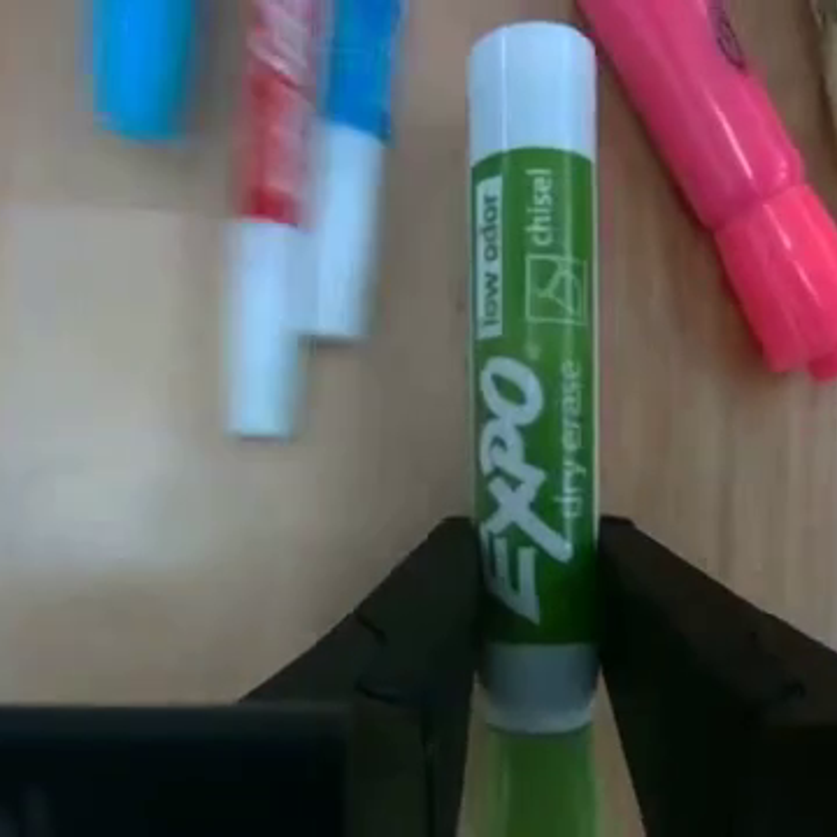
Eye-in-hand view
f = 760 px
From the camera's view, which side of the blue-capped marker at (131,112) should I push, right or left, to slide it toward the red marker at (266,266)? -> Left.
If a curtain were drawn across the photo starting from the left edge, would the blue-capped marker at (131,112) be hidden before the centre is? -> Yes.
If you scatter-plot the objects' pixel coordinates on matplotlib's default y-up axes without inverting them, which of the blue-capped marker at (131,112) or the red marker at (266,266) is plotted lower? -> The blue-capped marker.
